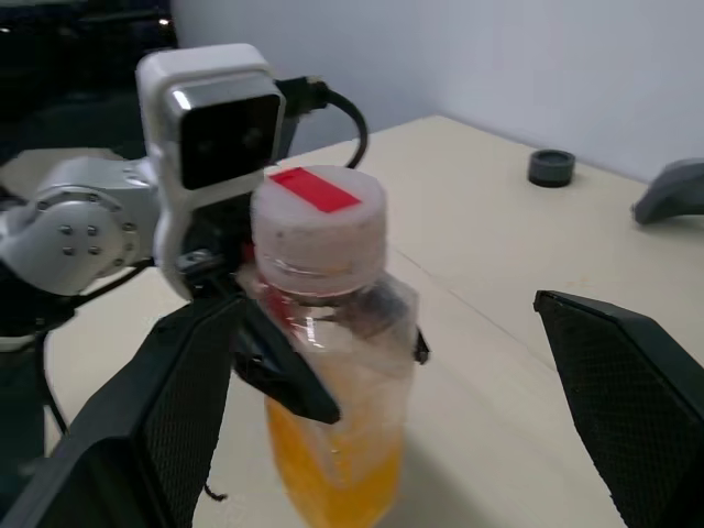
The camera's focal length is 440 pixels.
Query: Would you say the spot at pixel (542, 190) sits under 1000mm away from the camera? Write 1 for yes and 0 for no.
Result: 1
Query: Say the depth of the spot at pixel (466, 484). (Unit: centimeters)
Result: Approx. 26.8cm
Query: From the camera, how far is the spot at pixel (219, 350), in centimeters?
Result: Approx. 8.4cm
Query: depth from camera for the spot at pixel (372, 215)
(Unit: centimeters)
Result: Approx. 11.5cm
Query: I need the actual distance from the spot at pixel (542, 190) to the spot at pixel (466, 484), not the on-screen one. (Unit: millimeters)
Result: Approx. 413mm
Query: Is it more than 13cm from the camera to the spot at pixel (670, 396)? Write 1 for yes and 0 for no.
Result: 0
